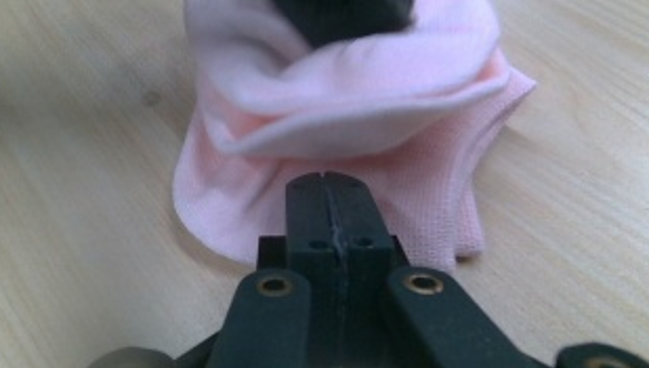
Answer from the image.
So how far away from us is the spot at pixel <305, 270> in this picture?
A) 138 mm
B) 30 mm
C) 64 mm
C
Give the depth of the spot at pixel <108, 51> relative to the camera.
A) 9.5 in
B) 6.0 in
B
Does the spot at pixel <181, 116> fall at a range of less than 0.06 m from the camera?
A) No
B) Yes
A
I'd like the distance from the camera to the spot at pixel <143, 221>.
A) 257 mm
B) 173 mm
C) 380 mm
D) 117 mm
D
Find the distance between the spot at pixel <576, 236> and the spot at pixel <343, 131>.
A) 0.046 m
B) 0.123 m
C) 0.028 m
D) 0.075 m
D
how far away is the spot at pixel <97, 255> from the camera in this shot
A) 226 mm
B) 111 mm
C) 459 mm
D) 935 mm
B
